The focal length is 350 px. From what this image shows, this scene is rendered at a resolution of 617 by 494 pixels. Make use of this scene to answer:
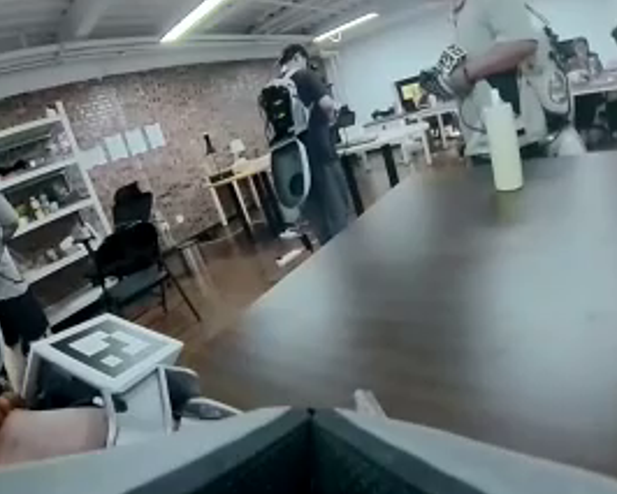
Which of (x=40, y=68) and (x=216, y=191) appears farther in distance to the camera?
(x=216, y=191)

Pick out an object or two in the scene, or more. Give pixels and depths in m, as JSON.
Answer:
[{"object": "bottle", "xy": [506, 144], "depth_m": 0.654}]

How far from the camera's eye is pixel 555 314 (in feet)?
1.072

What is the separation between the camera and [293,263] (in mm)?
2952

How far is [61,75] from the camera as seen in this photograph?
3338 mm

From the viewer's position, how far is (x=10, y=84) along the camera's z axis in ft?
9.523

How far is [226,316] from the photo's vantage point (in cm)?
236.3

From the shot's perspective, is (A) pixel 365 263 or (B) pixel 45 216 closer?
(A) pixel 365 263

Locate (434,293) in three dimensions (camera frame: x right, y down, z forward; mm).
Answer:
(167, 62, 445)

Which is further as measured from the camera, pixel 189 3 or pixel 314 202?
pixel 189 3

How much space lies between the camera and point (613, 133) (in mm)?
3437

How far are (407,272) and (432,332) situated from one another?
0.156 meters

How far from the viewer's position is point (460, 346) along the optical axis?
0.339 meters

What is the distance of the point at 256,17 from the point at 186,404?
618.4 centimetres

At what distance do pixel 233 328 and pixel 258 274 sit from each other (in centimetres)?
242.9

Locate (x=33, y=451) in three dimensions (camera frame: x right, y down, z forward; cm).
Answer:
(-14.1, 10.6, 13.8)

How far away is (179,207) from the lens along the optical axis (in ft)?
15.467

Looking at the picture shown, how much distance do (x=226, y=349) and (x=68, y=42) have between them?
4.217 m
